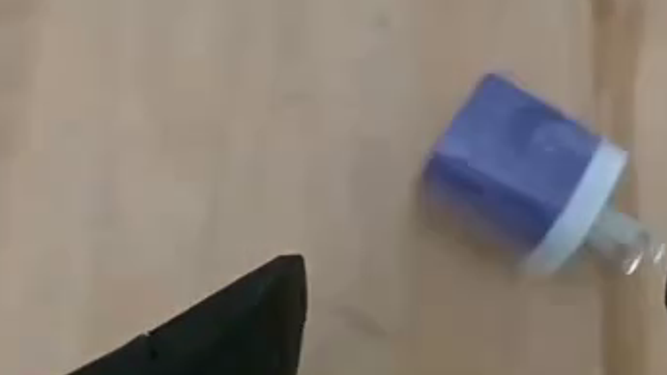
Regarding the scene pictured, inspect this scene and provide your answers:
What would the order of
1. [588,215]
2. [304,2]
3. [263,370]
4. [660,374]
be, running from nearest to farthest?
[263,370] → [588,215] → [660,374] → [304,2]

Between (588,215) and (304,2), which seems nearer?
(588,215)

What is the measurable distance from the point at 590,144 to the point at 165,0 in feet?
0.36

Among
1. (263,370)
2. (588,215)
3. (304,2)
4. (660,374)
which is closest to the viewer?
(263,370)

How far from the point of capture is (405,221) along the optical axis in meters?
0.15

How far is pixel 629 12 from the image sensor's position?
0.502 ft

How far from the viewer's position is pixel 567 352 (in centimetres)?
13.7

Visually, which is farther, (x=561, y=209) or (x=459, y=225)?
(x=459, y=225)

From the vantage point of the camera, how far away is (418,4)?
15.7 cm

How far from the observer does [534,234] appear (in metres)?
0.12

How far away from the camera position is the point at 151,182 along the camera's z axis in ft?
0.50

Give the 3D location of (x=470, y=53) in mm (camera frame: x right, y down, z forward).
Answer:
(35, -34, 153)

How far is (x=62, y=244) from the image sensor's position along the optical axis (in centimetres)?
15.0

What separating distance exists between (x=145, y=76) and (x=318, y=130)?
43mm

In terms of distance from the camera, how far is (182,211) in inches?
5.90

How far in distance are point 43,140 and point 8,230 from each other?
0.86 inches

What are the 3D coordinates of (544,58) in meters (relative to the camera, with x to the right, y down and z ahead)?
(0.053, -0.033, 0.152)

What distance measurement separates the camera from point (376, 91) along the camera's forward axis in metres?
0.15

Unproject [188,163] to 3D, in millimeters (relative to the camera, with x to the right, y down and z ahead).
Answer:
(-33, -6, 152)

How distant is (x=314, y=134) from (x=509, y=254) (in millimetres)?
54
